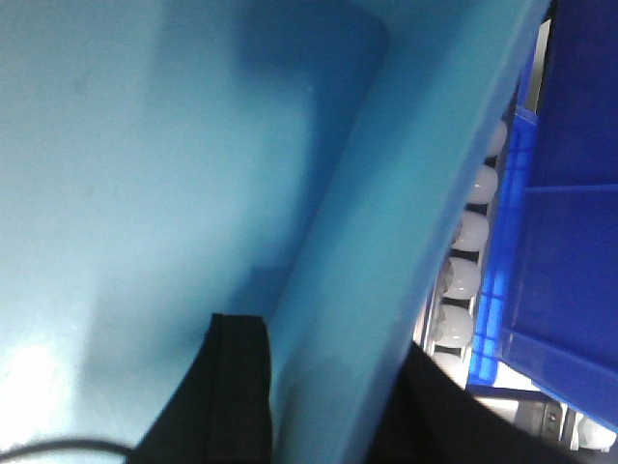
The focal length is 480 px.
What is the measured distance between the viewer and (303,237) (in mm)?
185

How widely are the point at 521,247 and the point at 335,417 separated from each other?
0.295m

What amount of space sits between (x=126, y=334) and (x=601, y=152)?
0.270 metres

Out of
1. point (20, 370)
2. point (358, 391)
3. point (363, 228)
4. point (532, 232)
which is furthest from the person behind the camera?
point (532, 232)

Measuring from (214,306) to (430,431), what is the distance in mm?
120

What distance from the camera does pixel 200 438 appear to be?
0.073 metres

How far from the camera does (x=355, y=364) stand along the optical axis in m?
0.090

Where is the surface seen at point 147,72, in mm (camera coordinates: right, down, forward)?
(-56, -50, 166)

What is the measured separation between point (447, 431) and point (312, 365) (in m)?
0.046

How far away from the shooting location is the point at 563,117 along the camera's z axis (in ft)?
1.050

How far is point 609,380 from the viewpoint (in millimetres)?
241

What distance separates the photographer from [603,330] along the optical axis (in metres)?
0.257

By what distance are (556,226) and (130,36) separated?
0.270 metres

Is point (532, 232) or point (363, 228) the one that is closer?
point (363, 228)

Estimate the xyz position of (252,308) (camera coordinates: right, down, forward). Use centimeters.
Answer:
(-2.2, 3.6, 18.5)

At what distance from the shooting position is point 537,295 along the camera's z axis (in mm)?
316

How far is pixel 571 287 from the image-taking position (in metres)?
0.287

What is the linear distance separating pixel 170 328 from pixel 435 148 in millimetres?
121

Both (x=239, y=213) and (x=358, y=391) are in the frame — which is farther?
(x=239, y=213)

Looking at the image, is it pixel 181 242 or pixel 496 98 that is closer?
pixel 496 98

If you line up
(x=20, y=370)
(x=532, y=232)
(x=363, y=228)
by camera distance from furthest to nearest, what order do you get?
(x=532, y=232) → (x=20, y=370) → (x=363, y=228)

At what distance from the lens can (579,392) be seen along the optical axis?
26.2 centimetres

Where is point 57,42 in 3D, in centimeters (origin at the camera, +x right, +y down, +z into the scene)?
(-8.3, -5.7, 15.9)
